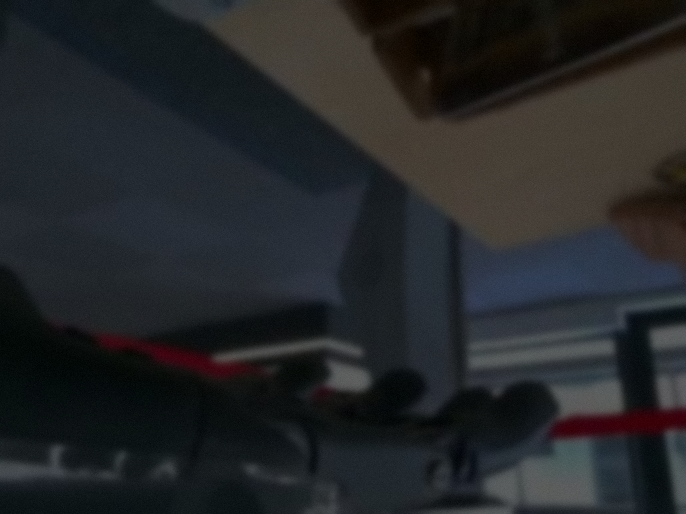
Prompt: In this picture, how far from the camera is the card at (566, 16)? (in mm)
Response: 128 mm

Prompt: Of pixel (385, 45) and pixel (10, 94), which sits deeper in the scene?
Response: Pixel (10, 94)

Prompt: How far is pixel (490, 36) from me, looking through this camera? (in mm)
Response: 142 mm

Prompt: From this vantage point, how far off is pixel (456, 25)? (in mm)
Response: 157 mm

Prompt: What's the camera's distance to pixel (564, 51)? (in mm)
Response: 120 mm

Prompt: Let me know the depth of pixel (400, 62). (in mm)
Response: 192 mm

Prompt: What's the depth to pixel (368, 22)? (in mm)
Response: 181 mm

